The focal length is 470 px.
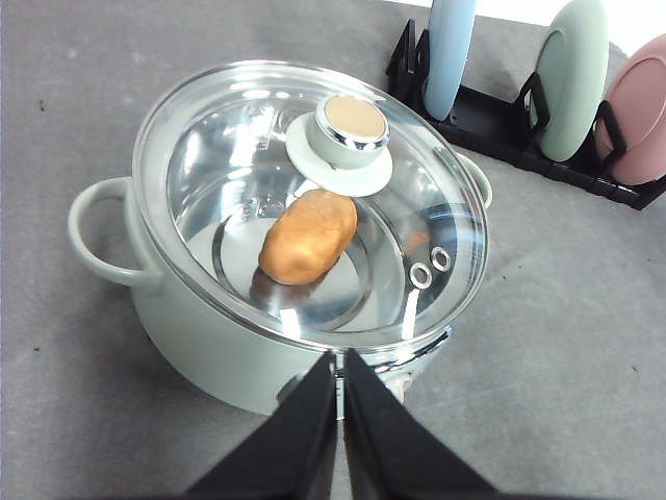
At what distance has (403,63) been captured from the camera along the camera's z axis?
0.607m

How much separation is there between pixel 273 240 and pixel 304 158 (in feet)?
0.255

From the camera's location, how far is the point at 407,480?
0.071m

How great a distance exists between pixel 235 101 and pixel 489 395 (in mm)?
333

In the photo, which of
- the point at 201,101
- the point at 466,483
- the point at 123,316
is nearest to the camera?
the point at 466,483

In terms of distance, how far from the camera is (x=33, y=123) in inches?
17.58

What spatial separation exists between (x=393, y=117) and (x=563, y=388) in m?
0.308

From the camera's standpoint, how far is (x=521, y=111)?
0.680m

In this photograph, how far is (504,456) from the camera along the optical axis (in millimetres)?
404

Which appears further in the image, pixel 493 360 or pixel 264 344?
pixel 493 360

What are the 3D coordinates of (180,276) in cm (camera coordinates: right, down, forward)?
(-8.8, 1.5, 25.2)

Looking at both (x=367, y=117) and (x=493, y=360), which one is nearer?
(x=367, y=117)

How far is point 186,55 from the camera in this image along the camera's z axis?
570mm

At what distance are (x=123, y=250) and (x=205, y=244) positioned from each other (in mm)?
81

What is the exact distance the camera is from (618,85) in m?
0.633

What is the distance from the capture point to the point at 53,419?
316 mm

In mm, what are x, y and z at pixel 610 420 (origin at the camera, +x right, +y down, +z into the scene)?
(255, 166, 460)

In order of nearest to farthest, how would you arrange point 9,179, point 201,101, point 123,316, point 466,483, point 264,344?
point 466,483 → point 264,344 → point 201,101 → point 123,316 → point 9,179

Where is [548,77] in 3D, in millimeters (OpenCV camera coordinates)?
(259, -220, 609)

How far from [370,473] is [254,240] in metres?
0.350

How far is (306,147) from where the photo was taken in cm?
28.8

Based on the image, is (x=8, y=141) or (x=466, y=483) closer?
(x=466, y=483)

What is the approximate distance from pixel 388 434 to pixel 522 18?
104.6 centimetres
